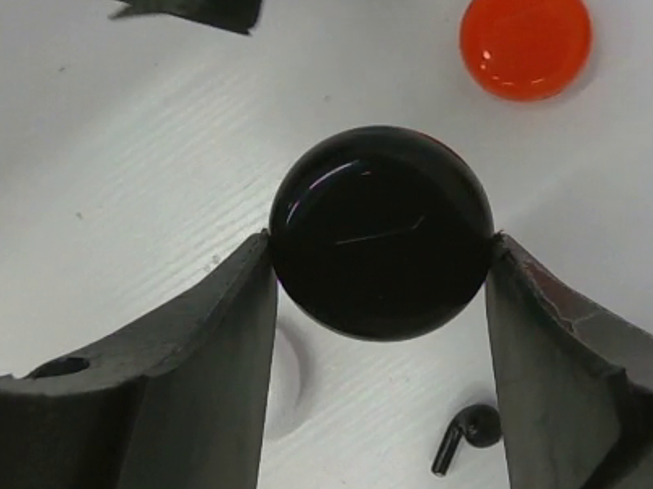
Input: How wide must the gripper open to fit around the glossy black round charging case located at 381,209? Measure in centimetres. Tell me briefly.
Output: It's about 4.7 cm across.
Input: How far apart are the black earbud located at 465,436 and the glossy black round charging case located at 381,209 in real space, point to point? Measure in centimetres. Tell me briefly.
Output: It's about 13.5 cm.
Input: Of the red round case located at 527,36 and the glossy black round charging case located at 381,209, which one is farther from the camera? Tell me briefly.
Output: The red round case sits farther back.
